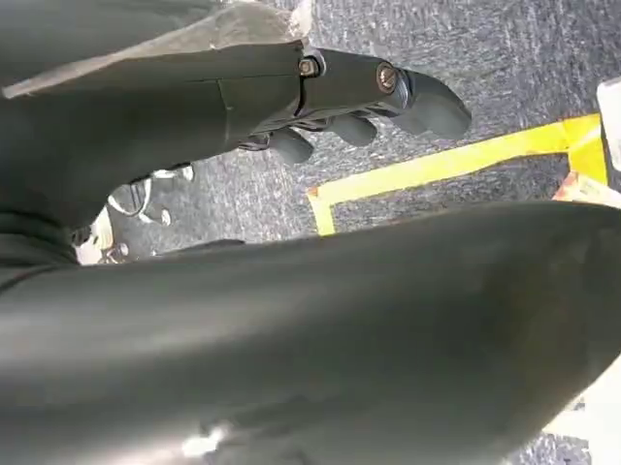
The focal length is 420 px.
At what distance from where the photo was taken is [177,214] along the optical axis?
1.26 m

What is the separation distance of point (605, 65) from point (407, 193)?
0.35 metres

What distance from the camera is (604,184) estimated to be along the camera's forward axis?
0.53m

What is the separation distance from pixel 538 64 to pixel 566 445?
1.983ft

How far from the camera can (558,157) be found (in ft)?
1.84

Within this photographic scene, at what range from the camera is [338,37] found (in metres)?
0.77

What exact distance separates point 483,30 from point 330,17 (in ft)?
0.99

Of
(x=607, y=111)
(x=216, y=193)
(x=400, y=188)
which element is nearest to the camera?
(x=607, y=111)

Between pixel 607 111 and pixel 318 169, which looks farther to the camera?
pixel 318 169

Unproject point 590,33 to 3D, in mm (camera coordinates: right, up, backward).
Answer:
(366, 262, -506)

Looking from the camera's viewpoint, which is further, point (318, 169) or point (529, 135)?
point (318, 169)

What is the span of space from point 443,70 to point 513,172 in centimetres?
20.1

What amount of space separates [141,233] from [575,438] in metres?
1.30

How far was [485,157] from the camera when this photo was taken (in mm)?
634

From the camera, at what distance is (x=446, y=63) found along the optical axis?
64.6 cm

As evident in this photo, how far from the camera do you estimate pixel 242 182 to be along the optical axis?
105.1cm

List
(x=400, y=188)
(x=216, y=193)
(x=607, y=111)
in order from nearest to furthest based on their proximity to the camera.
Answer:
(x=607, y=111)
(x=400, y=188)
(x=216, y=193)

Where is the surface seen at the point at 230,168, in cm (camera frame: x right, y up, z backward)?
(-19.7, 16.1, -106.9)

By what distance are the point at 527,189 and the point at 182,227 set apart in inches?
37.80

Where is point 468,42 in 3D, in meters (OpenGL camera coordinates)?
(0.243, 0.294, -0.617)

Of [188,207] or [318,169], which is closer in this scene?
[318,169]

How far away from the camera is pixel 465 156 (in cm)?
65.5

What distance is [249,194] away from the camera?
41.04 inches
